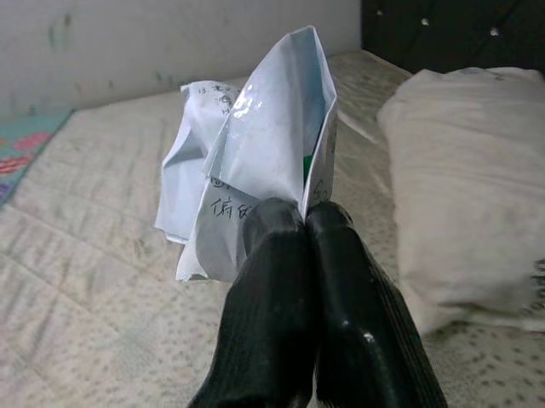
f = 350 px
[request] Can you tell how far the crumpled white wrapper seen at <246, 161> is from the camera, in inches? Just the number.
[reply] 4.4
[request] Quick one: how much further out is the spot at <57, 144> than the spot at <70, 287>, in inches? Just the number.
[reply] 20.1
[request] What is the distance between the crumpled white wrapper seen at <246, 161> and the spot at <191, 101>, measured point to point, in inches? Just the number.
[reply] 1.7
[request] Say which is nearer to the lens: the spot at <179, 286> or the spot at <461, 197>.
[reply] spot at <461, 197>
